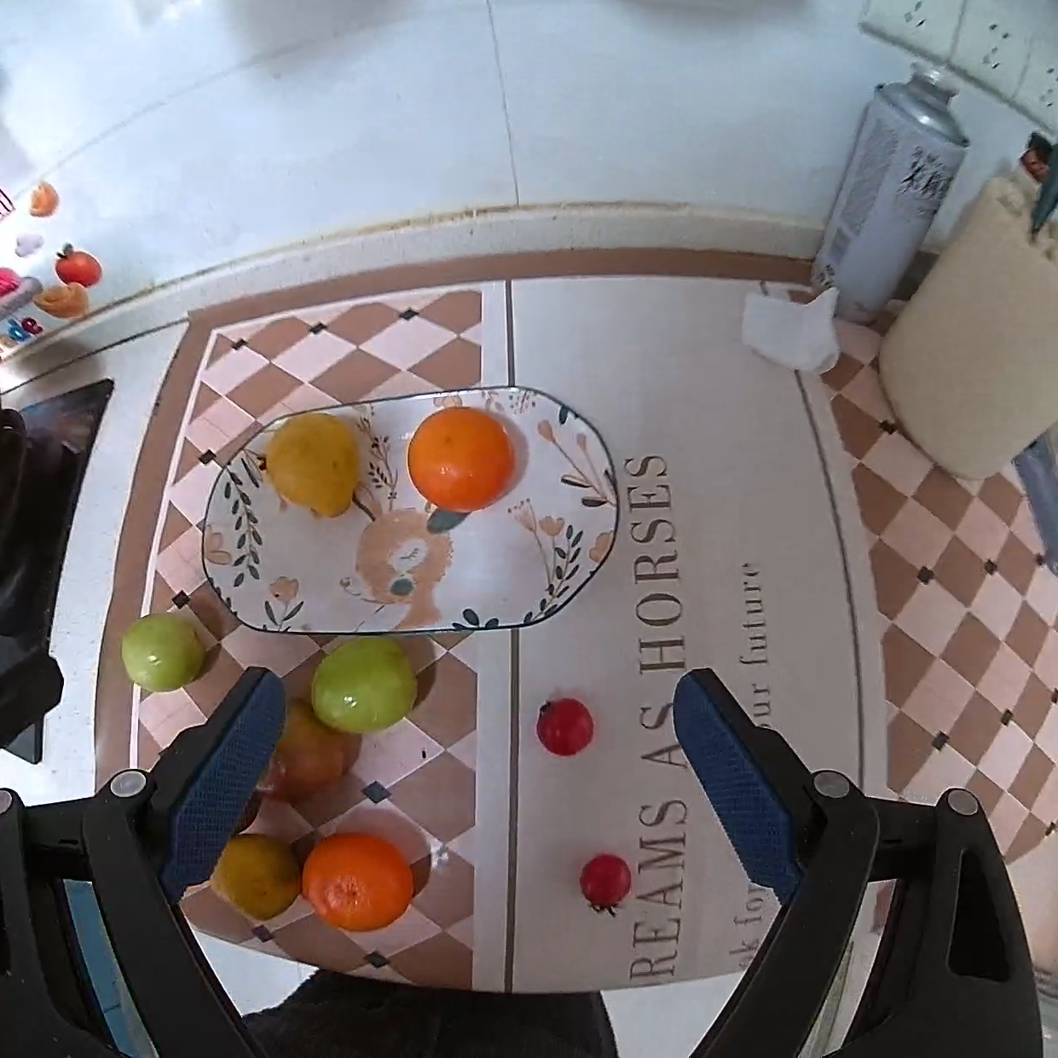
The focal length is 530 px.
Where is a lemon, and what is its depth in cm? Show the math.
Position in the image: (312, 452)
Edges: (300, 503), (328, 414)
Size in the image = sqrt((328 - 300)^2 + (503 - 414)^2) = 93 px
Real size ≈ 5.9 cm
Distance from the camera = focal length * real size / size in the image = 530 * 5.9 / 93 = 33.6 cm
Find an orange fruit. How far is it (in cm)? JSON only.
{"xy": [355, 879], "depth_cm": 23.5}
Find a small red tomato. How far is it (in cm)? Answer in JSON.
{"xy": [563, 721], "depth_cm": 27.3}
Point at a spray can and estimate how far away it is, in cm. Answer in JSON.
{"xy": [866, 236], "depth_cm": 28.2}
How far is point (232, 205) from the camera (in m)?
0.363
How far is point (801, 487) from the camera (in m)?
0.321
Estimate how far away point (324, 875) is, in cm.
23.6
